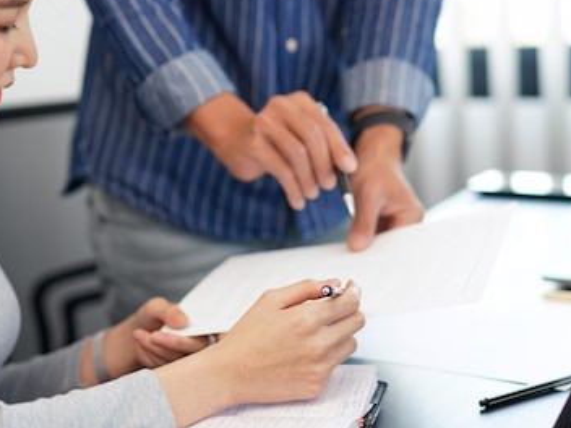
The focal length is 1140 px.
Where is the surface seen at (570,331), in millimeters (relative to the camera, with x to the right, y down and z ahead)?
(292, 120, 1175)

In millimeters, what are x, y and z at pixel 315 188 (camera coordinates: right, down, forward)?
(35, -29, 1319)

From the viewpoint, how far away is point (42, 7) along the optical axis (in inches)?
92.7

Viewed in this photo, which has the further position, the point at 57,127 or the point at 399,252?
the point at 57,127

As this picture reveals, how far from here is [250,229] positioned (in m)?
1.57

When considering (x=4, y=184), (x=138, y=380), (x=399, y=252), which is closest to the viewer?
(x=138, y=380)

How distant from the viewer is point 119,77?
1.58m

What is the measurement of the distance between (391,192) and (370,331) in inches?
8.3

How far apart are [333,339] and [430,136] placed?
5.66ft

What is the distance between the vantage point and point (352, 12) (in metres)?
1.61

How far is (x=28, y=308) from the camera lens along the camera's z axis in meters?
2.52

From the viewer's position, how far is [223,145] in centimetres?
139

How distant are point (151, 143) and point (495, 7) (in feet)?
3.95

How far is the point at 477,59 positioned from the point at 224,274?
1481 millimetres

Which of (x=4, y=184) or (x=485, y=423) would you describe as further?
(x=4, y=184)

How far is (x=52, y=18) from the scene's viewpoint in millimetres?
2446

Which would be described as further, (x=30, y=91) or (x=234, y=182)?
(x=30, y=91)

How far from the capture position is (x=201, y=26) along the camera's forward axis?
158 centimetres

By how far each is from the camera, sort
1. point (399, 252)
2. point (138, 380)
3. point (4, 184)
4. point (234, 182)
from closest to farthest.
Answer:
point (138, 380)
point (399, 252)
point (234, 182)
point (4, 184)

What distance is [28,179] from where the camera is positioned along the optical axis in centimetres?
243

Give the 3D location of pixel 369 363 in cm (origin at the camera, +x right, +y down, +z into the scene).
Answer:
(8, 15, 112)

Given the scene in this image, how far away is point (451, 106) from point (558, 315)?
4.70ft

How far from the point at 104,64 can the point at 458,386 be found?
780 millimetres
